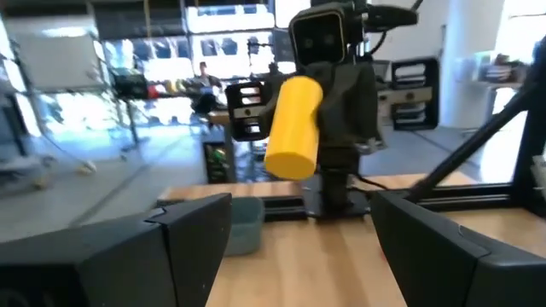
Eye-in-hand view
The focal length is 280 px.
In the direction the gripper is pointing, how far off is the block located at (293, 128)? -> 5.6 cm.
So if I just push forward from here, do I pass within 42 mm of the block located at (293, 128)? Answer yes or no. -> Yes.
